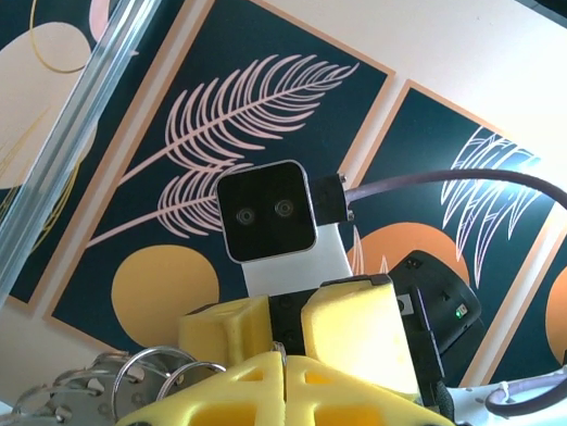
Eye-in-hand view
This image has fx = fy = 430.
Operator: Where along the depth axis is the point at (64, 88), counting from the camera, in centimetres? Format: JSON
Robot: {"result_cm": 63.8}
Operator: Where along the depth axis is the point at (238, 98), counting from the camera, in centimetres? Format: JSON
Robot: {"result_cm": 70.4}
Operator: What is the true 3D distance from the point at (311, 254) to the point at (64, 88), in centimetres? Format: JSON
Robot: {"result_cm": 59.3}
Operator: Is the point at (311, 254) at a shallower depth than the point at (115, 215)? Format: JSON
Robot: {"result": true}
